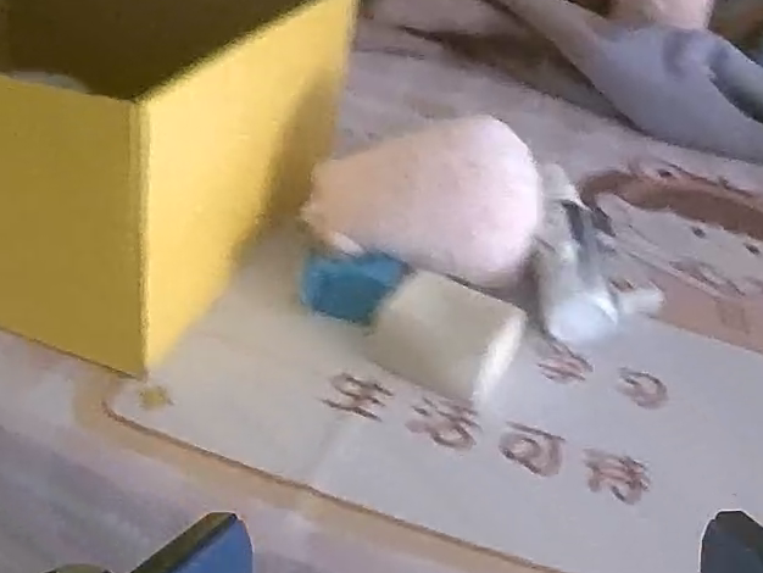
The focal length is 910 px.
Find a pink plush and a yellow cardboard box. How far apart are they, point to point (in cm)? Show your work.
Pink plush: pixel (451, 195), depth ≈ 39.9 cm
Yellow cardboard box: pixel (85, 222), depth ≈ 31.3 cm
Offset across the image ≈ 13.4 cm
Depth offset = 39.9 - 31.3 = 8.6 cm
Distance = √(offset across the image² + depth offset²) = √(13.4² + 8.6²) = 15.9 cm
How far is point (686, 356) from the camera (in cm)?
44.2
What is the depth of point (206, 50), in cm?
49.1
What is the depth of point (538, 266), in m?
0.43
